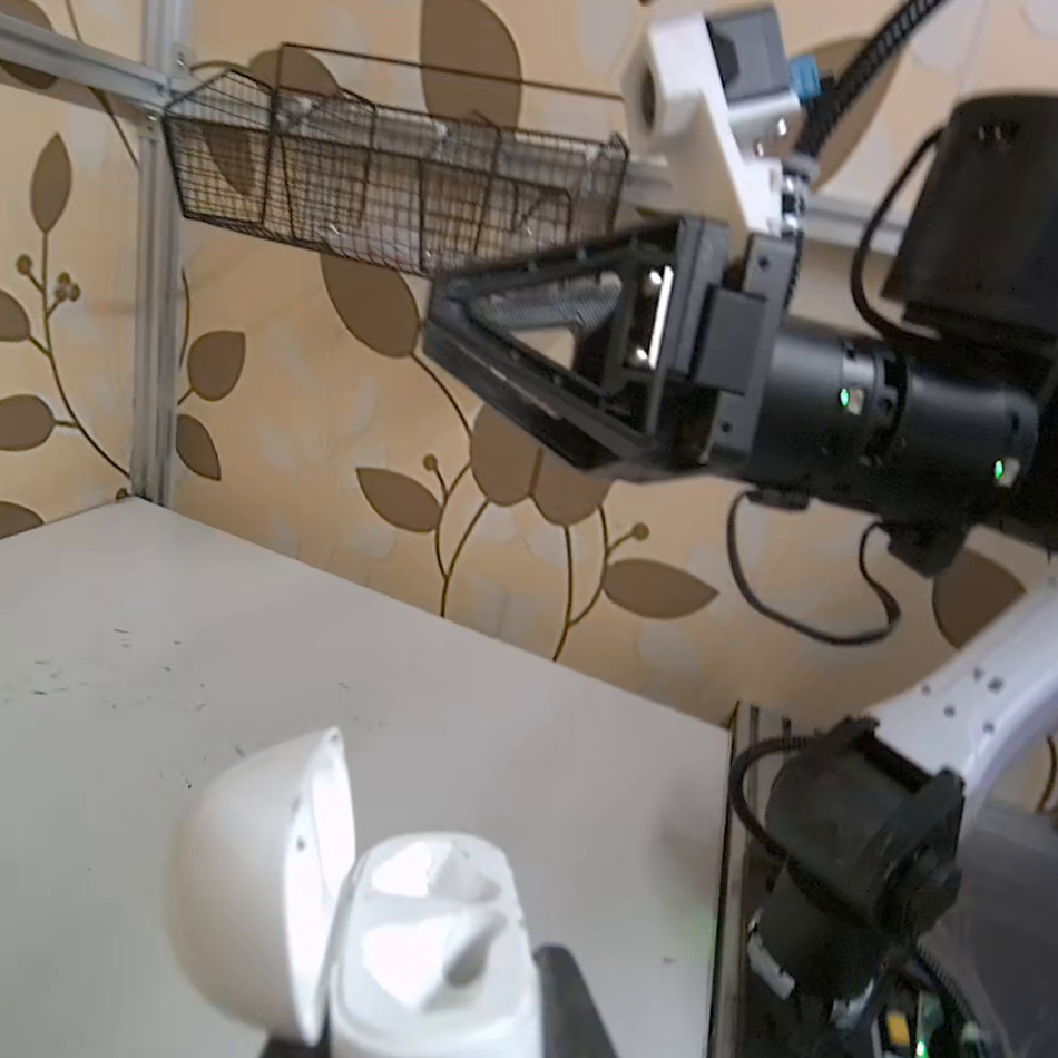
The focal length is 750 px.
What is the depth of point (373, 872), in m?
0.08
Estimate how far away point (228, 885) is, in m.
0.08
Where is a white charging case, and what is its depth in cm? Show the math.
Position in the image: (380, 949)
Opposite edges: (286, 1038), (514, 889)
Apparent size = sqrt((514 - 286)^2 + (1038 - 889)^2) = 272 px
Physical size: about 2.6 cm
Depth = focal length * physical size / apparent size = 750 * 2.6 / 272 = 7.2 cm
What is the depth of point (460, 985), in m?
0.07
